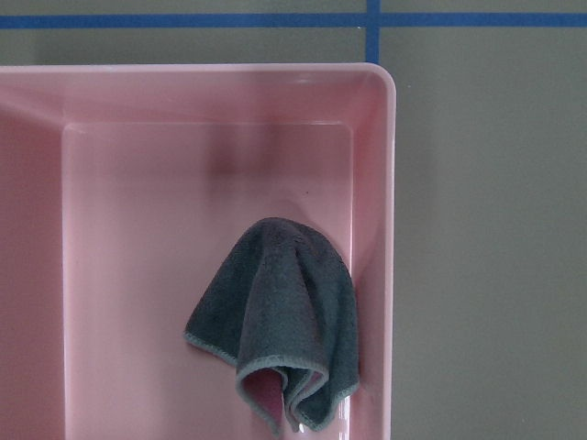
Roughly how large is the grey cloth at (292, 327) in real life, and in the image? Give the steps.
Actual size ~ 12.6 cm
Edge pixels: (227, 257), (352, 392)
Apparent size = sqrt((352 - 227)**2 + (392 - 257)**2) = 184 px
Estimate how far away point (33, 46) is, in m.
0.327
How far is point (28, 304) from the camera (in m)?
0.292
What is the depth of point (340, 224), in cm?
32.0
